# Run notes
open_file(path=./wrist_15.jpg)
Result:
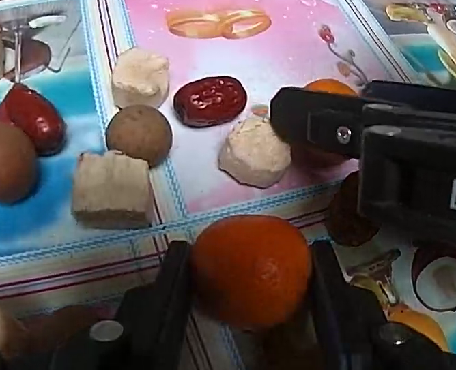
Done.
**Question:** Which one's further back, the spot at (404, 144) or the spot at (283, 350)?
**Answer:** spot at (283, 350)

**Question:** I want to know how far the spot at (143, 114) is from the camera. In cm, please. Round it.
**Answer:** 13

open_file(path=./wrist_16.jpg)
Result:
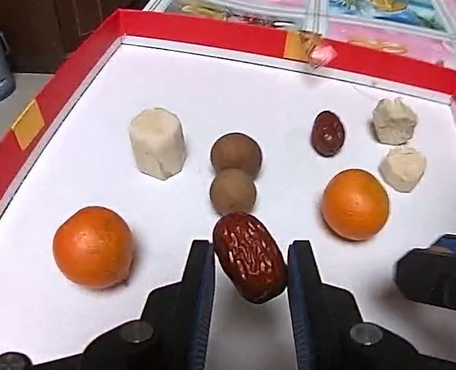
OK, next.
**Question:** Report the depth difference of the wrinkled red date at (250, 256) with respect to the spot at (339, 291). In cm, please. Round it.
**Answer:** 2

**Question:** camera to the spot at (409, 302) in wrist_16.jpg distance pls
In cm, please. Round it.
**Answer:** 17

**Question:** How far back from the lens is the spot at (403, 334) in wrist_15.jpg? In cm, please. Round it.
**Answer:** 8

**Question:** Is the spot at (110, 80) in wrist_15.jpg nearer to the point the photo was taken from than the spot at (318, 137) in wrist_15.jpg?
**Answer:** No.

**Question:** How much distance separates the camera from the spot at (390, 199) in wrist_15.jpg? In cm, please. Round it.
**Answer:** 8

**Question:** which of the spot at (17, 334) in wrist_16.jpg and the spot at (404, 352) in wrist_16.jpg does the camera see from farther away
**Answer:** spot at (17, 334) in wrist_16.jpg

